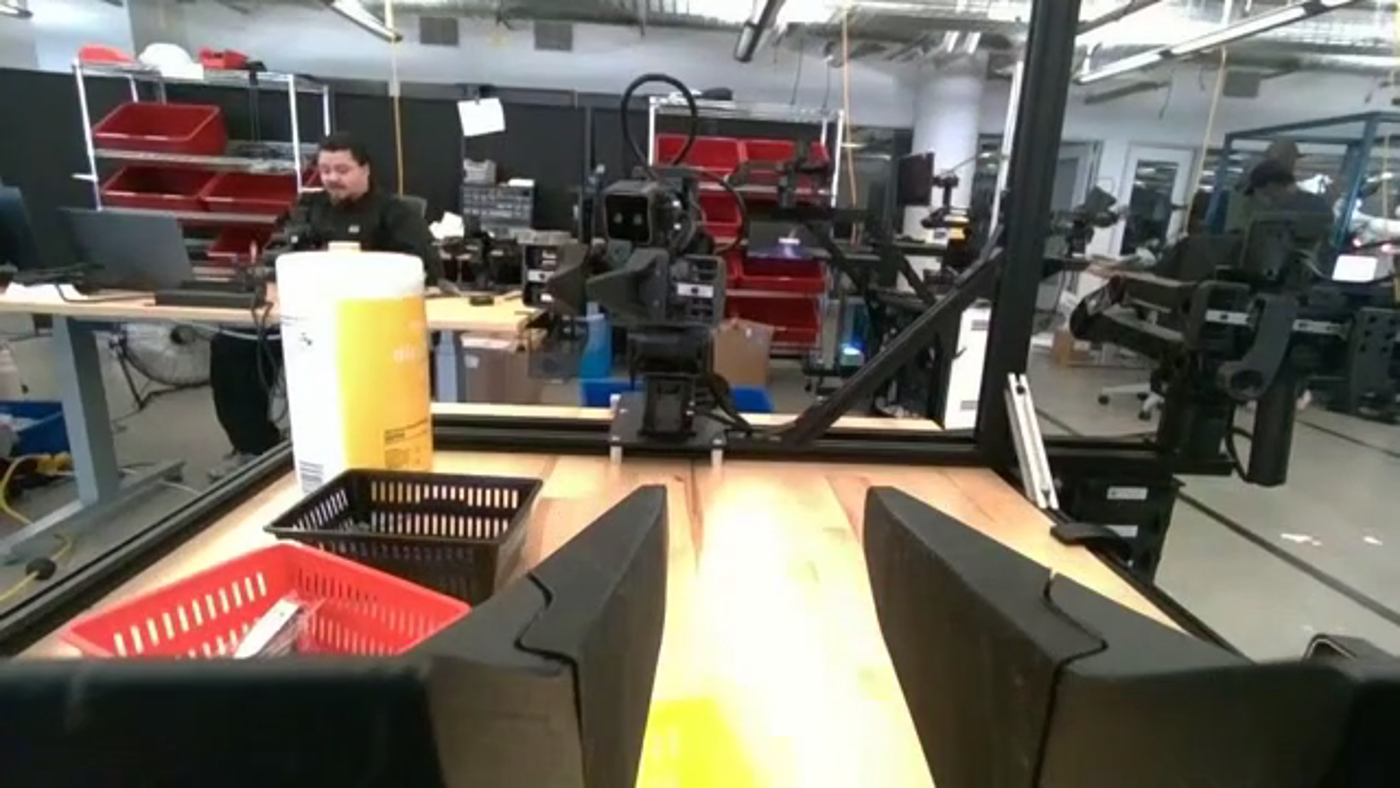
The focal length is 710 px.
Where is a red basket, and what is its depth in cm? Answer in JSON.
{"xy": [219, 600], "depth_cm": 38.5}
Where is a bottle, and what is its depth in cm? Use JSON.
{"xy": [362, 362], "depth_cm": 53.5}
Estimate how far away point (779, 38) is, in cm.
468.9
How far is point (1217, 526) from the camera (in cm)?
276.1
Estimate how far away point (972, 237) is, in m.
3.184
